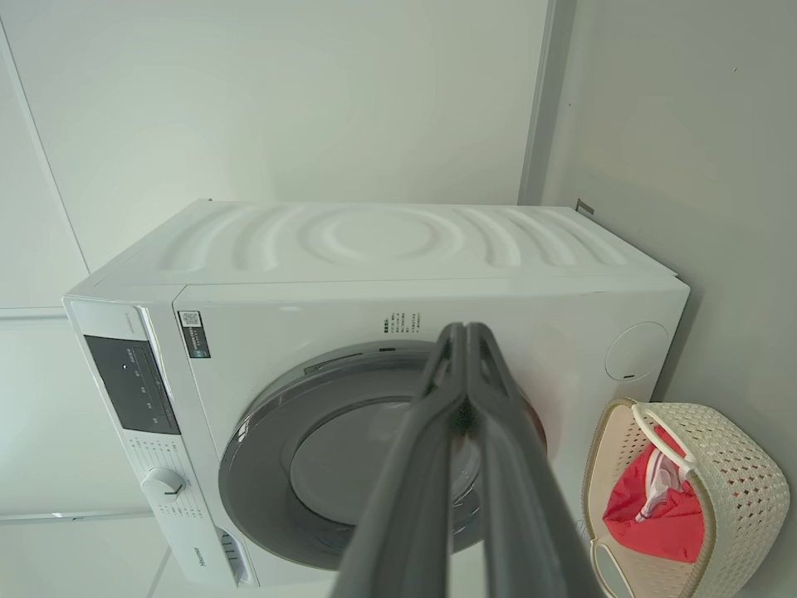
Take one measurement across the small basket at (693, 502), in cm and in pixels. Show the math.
True span ≈ 29.4 cm
Edges: (583, 494), (787, 509)
Apparent span = √((787 - 583)² + (509 - 494)²) = 205 px
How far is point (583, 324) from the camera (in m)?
0.581
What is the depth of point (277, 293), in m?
0.494
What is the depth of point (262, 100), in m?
0.888
